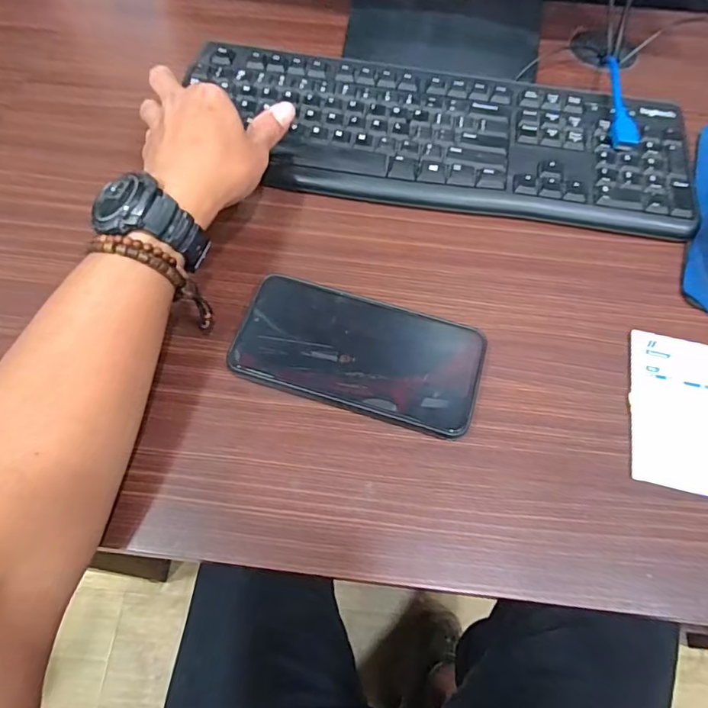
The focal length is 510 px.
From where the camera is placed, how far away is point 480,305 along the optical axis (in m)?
0.369

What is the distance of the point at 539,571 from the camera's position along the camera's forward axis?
28.8 cm

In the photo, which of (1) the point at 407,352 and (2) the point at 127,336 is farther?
(1) the point at 407,352

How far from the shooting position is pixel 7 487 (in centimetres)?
23.3

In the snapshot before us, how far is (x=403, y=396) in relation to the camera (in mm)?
330

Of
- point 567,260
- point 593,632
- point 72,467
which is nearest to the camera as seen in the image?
point 72,467

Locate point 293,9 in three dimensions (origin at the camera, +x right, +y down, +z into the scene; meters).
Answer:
(-0.066, -0.375, 0.551)

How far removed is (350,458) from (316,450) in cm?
2.2

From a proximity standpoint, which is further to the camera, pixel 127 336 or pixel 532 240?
pixel 532 240

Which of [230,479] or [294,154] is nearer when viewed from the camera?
[230,479]

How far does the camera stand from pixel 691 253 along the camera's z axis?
15.47 inches

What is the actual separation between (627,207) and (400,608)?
31.53 inches

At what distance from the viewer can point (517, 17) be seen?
500 millimetres

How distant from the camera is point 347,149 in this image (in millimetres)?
415

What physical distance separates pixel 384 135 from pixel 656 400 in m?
0.289

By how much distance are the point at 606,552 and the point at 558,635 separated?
250mm

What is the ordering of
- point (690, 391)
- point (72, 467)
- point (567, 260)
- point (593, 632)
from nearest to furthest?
point (72, 467)
point (690, 391)
point (567, 260)
point (593, 632)

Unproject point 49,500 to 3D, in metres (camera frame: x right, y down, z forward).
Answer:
(-0.149, 0.071, 0.248)

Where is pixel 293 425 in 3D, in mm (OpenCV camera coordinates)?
(-39, 46, 325)

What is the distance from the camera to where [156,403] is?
13.08 inches

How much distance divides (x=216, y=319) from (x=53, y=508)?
156 mm

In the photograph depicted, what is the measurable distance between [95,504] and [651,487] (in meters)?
0.324

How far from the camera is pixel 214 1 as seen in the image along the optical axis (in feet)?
1.828
